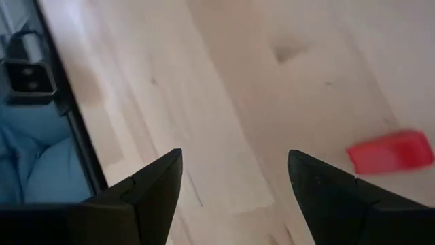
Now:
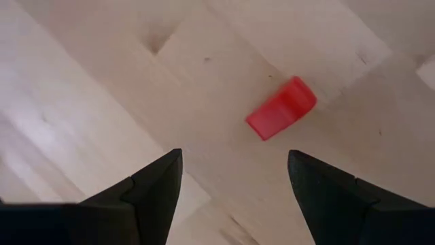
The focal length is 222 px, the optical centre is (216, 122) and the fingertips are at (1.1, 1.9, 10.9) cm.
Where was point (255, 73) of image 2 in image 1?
[373, 113]
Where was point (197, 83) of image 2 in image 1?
[310, 101]
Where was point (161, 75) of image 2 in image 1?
[277, 83]
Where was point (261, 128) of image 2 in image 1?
[359, 163]
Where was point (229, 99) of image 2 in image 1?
[337, 126]
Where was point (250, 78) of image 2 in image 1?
[366, 116]
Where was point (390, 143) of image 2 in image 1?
out of view
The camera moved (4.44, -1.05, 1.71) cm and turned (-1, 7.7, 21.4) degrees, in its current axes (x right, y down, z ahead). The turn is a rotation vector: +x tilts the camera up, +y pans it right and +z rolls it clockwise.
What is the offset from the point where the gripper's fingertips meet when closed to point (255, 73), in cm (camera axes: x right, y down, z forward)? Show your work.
Match in image 1: (373, 113)
Lens distortion: small
With the camera's turn undone = (373, 113) rotated by (1, -7.7, -21.4) degrees = (320, 63)
Disparity in x = 320 - 255 = 65 px
Pixels from centre = 320 - 216 = 104 px
Depth = (focal length · move right - pixels from centre · move ahead) / disparity = (222 · 4.44 - 104 · 1.71) / 65 = (985.68 - 177.84) / 65 = 807.84 / 65 = 12.4 cm
Right of the camera = (x - centre x) · depth / focal length = (255 - 216) · 12.4 / 222 = 2.2 cm
Down from the camera = (y - centre y) · depth / focal length = (73 - 122) · 12.4 / 222 = -2.7 cm
Offset = (right, down, depth) - fingertips = (2.2, -2.7, 12.4) - (1.1, 1.9, 10.9) = (1.1, -4.6, 1.5) cm
Between the fingers? no
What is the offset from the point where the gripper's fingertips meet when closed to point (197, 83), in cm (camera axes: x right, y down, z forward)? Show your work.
Match in image 1: (310, 101)
Lens distortion: small
With the camera's turn undone = (310, 101) rotated by (1, -7.7, -21.4) degrees = (263, 72)
Disparity in x = 263 - 197 = 66 px
Pixels from centre = 263 - 216 = 47 px
Depth = (focal length · move right - pixels from centre · move ahead) / disparity = (222 · 4.44 - 47 · 1.71) / 66 = (985.68 - 80.37) / 66 = 905.31 / 66 = 13.7 cm
Right of the camera = (x - centre x) · depth / focal length = (197 - 216) · 13.7 / 222 = -1.2 cm
Down from the camera = (y - centre y) · depth / focal length = (83 - 122) · 13.7 / 222 = -2.4 cm
Offset = (right, down, depth) - fingertips = (-1.2, -2.4, 13.7) - (1.1, 1.9, 10.9) = (-2.3, -4.3, 2.8) cm
Between the fingers? no
